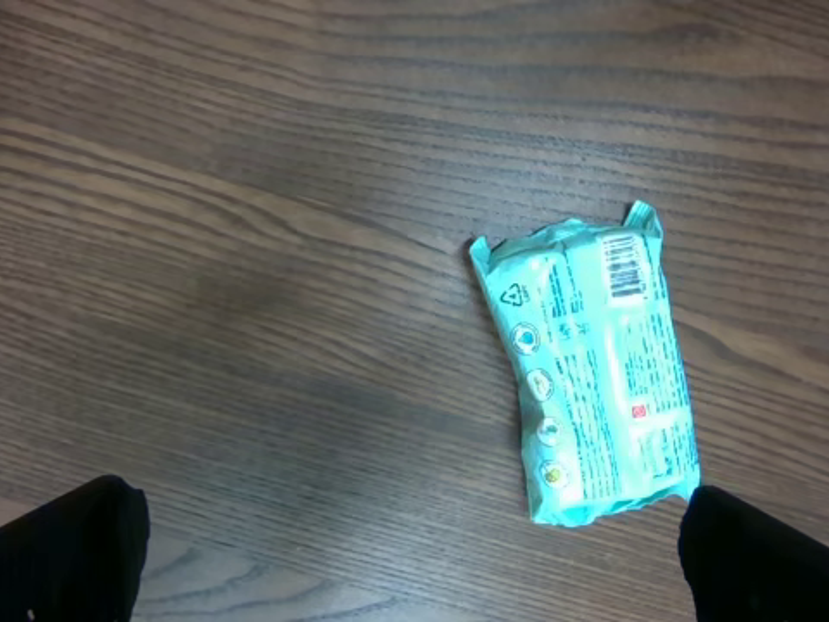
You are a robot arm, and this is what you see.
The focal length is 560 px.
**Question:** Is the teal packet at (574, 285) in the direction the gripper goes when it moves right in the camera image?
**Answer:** Yes.

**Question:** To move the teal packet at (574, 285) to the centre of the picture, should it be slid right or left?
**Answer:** Left.

